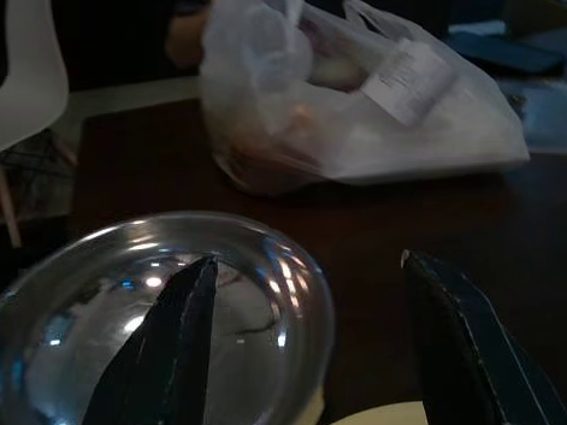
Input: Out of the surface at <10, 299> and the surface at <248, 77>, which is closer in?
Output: The surface at <10, 299>, I think.
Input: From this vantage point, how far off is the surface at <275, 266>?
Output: The camera is 10.4 inches from the surface at <275, 266>.
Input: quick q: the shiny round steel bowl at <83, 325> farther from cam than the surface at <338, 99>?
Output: No
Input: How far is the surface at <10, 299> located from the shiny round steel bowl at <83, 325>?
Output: Approximately 1.5 inches.
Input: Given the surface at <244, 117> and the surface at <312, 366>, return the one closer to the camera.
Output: Should be the surface at <312, 366>.
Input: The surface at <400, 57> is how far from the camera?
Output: That's 14.7 inches.
